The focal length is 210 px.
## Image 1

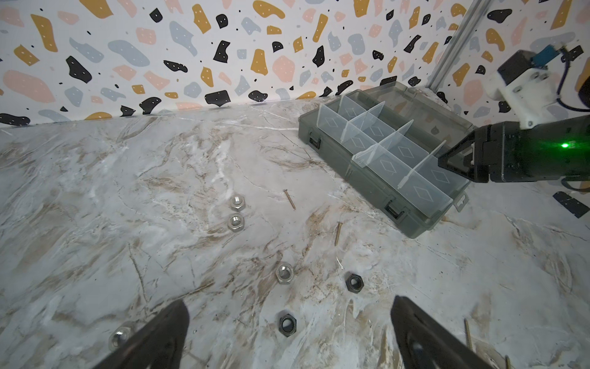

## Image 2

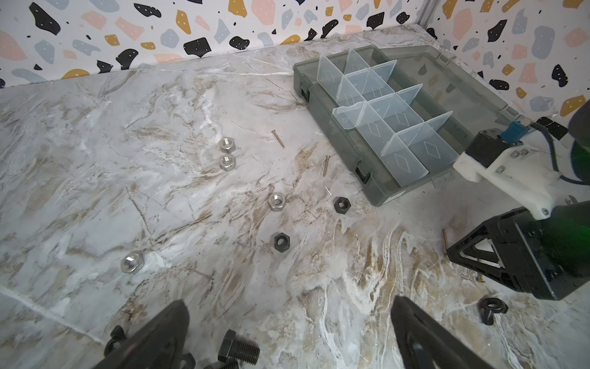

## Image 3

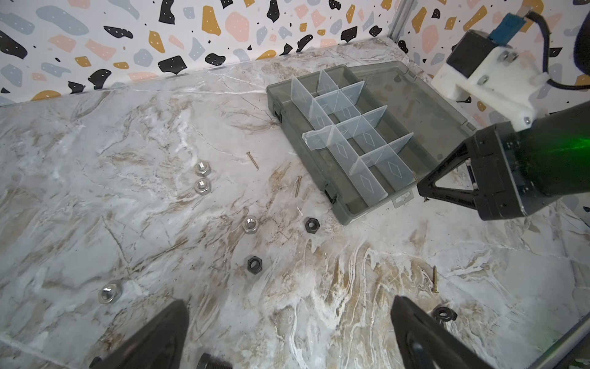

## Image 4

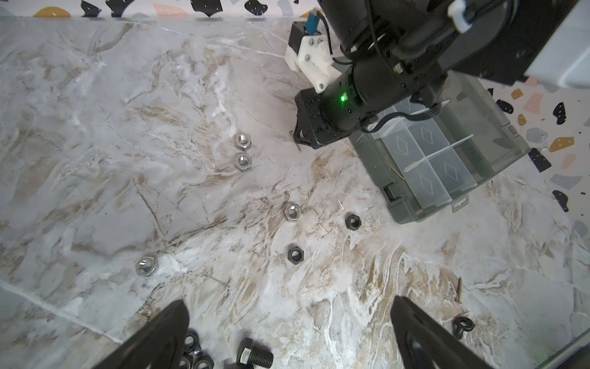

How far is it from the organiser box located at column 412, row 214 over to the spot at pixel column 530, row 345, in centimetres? 28.3 centimetres
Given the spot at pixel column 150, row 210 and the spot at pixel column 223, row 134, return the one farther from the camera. the spot at pixel column 223, row 134
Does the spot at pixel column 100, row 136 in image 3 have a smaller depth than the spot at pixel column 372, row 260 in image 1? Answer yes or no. no
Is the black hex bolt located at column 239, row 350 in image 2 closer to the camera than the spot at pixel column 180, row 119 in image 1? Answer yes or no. yes
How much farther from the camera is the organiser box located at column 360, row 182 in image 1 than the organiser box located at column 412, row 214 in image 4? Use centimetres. 6.6 centimetres
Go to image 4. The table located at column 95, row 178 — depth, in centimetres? 28.0 centimetres
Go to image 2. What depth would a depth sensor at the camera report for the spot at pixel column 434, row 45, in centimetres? 55.9 centimetres
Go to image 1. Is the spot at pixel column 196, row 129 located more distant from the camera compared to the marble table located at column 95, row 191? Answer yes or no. yes
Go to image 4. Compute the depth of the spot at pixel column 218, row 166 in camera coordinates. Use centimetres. 31.9 centimetres
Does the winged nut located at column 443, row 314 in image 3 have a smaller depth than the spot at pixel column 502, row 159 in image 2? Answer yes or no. no
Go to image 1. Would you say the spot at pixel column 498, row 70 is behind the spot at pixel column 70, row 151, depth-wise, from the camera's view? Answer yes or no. no
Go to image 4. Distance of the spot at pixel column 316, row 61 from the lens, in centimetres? 26.9 centimetres
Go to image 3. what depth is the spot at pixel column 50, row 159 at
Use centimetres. 35.7 centimetres
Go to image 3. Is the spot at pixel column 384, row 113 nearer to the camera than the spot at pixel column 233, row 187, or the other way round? the spot at pixel column 233, row 187
